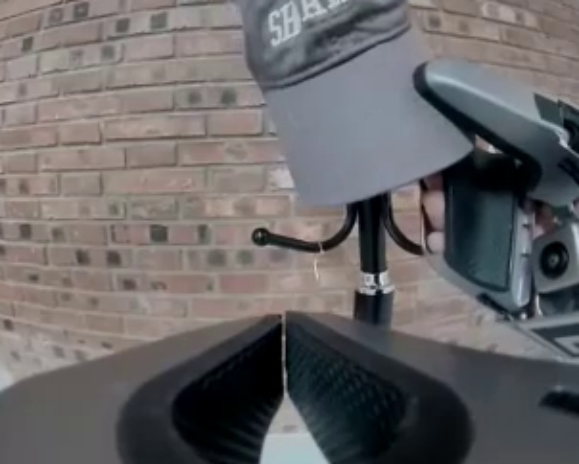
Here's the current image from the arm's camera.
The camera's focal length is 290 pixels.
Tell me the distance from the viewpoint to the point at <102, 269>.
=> 65.0 cm
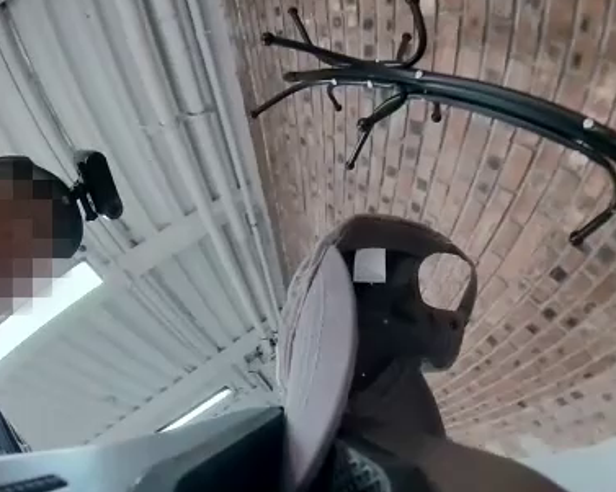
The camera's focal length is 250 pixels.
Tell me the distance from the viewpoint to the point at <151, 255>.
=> 171.6 cm
